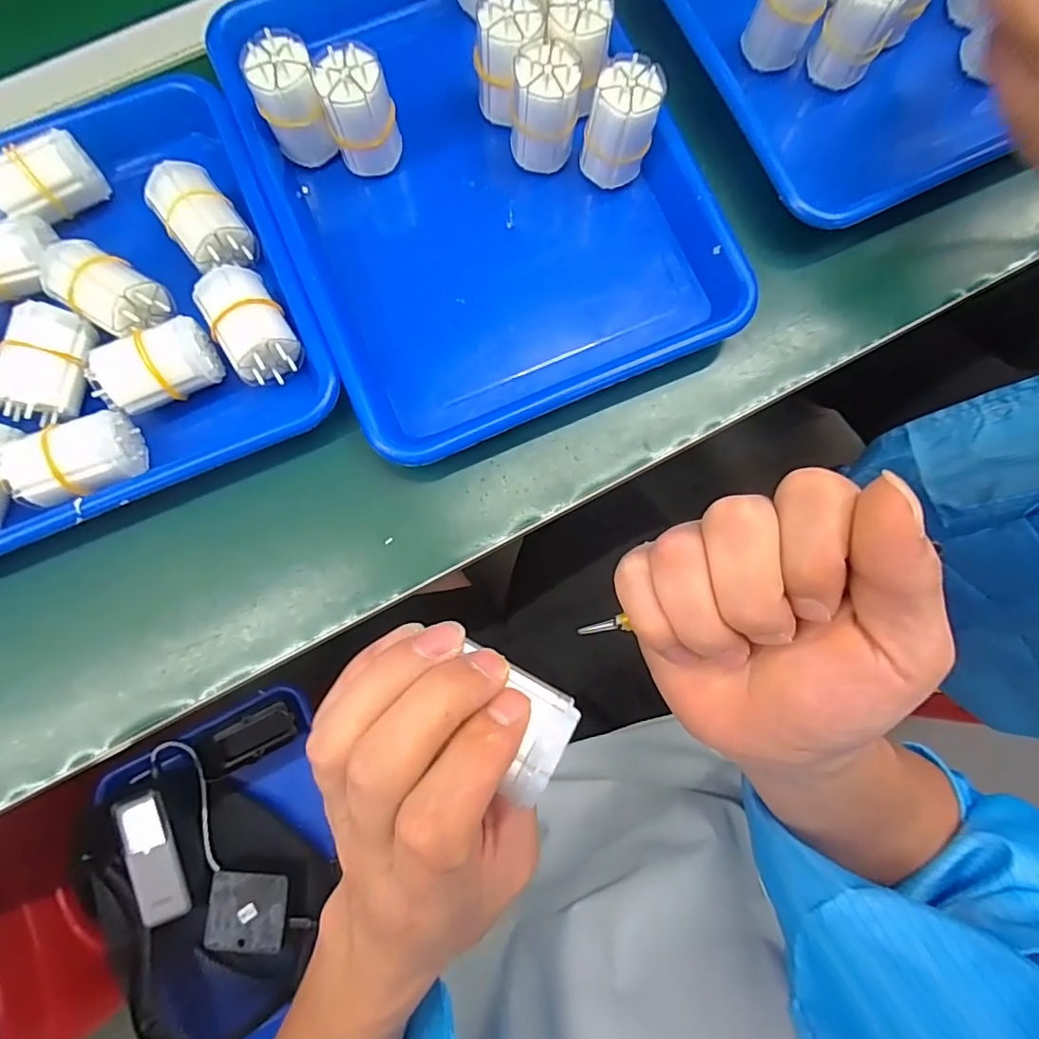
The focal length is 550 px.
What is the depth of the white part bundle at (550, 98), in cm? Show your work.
Edges: (549, 39), (542, 174)
True size ≈ 8.2 cm
Apparent size = √((549 - 542)² + (174 - 39)²) = 135 px
Distance from the camera = focal length × true size / apparent size = 550 × 8.2 / 135 = 33.4 cm
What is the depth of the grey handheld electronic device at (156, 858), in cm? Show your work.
Edges: (135, 798), (170, 921)
True size ≈ 13.0 cm
Apparent size = √((170 - 135)² + (921 - 798)²) = 128 px
Distance from the camera = focal length × true size / apparent size = 550 × 13.0 / 128 = 55.9 cm
